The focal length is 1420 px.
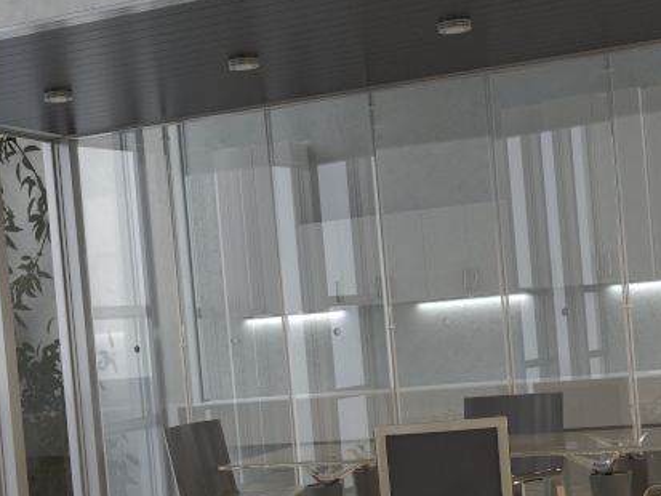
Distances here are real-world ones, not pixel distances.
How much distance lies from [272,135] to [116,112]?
942mm

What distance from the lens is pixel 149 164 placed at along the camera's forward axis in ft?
28.7

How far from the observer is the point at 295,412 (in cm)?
841

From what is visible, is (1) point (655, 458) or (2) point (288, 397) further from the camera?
(2) point (288, 397)

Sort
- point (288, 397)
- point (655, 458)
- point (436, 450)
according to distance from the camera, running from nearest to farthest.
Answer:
point (436, 450)
point (655, 458)
point (288, 397)

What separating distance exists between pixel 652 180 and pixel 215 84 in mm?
2369

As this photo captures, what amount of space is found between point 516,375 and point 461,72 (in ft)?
5.60

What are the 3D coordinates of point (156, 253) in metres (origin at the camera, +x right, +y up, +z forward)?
(-1.07, -0.04, 8.72)

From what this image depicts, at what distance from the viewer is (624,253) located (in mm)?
7702

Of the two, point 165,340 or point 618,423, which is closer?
point 618,423

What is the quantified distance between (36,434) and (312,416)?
66.1 inches

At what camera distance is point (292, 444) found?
8408 millimetres

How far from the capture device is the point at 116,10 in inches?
226

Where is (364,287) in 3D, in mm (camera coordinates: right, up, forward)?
(192, -229, 8229)

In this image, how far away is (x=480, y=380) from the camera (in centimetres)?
800

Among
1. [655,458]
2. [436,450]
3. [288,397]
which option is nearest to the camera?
[436,450]

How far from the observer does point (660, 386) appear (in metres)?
7.62

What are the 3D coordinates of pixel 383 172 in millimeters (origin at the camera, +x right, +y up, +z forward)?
(297, 427, 8194)

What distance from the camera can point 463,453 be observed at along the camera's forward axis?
18.9 ft

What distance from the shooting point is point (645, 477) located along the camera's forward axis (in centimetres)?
659

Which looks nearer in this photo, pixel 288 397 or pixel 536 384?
pixel 536 384

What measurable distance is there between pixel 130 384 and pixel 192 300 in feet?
2.29

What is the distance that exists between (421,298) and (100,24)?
2837mm
